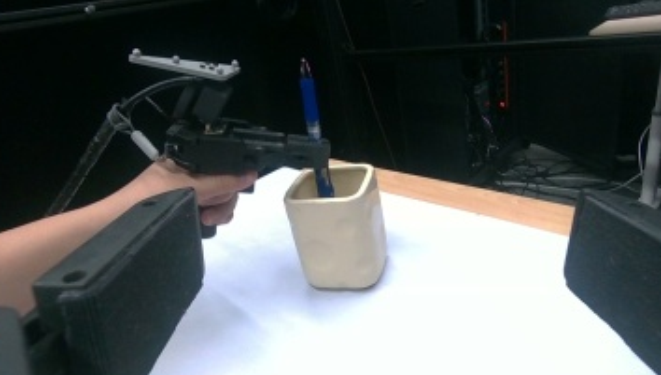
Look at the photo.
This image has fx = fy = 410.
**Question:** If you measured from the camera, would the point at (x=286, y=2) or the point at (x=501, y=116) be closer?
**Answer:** The point at (x=286, y=2)

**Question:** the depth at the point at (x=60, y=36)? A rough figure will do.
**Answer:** 40 in

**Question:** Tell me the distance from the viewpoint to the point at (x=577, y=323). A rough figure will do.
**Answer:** 13 in

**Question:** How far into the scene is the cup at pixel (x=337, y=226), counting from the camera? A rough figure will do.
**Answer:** 15 in

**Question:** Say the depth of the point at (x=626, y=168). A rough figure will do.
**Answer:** 64 in

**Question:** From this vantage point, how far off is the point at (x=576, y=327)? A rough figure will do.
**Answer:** 13 in

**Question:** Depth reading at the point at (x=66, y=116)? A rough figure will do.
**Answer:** 42 in

